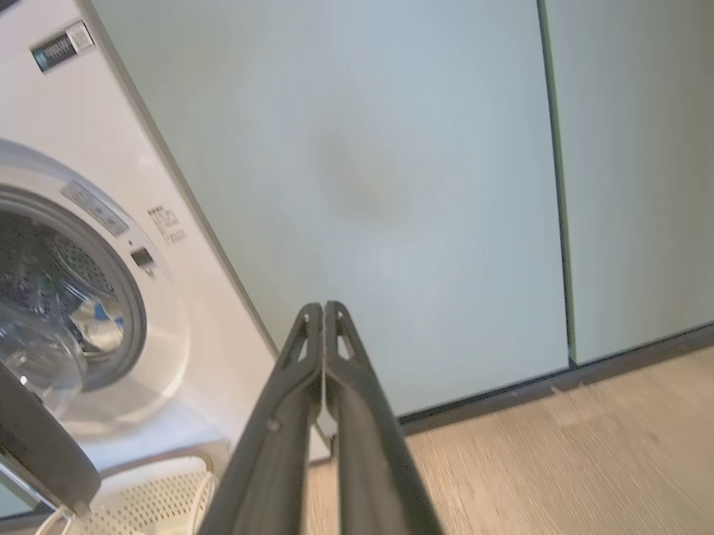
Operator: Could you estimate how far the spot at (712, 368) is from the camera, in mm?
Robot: 608 mm
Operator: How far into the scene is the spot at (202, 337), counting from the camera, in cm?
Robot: 49.4 cm
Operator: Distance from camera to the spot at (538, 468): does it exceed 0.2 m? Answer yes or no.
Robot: yes
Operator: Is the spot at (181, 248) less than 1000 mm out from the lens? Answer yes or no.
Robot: yes
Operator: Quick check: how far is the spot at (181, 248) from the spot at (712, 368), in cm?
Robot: 83.4 cm
